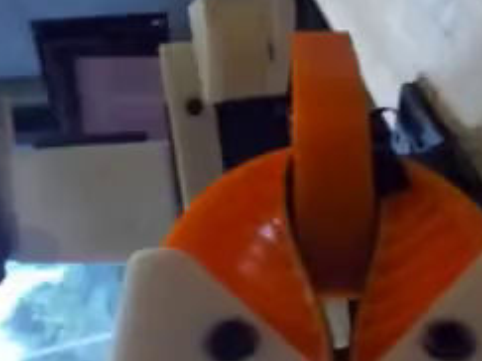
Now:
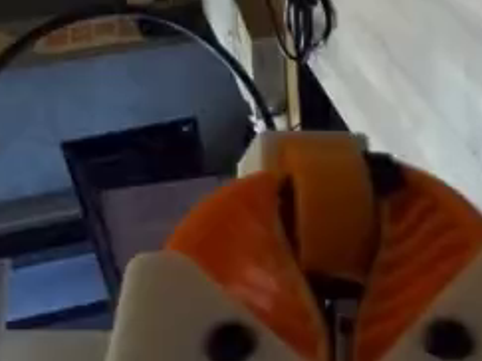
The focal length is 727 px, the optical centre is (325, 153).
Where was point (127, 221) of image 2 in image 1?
[99, 88]
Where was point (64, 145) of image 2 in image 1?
[33, 24]
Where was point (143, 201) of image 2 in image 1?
[118, 73]
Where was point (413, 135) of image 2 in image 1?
[382, 11]
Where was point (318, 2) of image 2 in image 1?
out of view
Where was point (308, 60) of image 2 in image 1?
out of view
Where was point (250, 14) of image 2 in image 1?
out of view
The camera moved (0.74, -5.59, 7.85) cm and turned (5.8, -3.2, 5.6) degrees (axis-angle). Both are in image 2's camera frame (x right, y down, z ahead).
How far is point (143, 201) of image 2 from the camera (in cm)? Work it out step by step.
Match in image 1: (118, 73)
Lens distortion: small
With the camera's turn undone = (118, 73) rotated by (-5.8, 3.2, -5.6) degrees = (159, 166)
Shift in y = 166 - 201 = -35 px
Pixels from centre = 166 - 153 = 13 px
Depth = (focal length · move down - pixels from centre · move ahead) / shift = (727 · (-5.59) - 13 · 7.85) / (-35) = (-4063.93 - 102.05) / (-35) = -4165.98 / (-35) = 119.0 cm
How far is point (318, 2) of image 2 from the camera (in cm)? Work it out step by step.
Match in image 1: out of view, so can't triangulate
Depth by eye ≈ 77.4 cm
